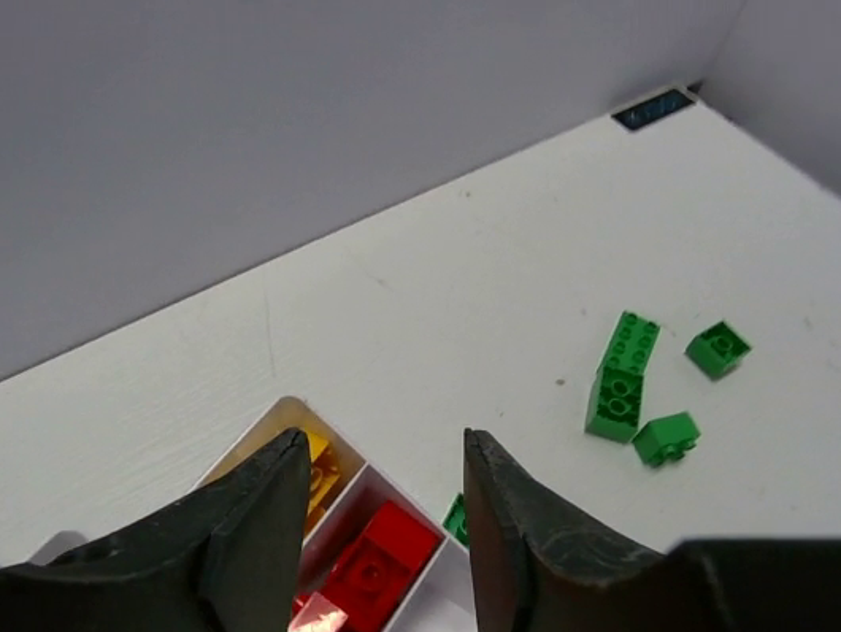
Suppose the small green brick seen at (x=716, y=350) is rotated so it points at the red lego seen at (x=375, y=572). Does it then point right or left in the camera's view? Left
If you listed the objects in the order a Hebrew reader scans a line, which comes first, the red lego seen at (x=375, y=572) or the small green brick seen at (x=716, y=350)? The small green brick
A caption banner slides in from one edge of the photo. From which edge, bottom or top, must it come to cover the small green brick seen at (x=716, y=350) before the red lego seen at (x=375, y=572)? Top
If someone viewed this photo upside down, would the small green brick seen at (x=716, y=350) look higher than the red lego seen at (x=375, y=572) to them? No
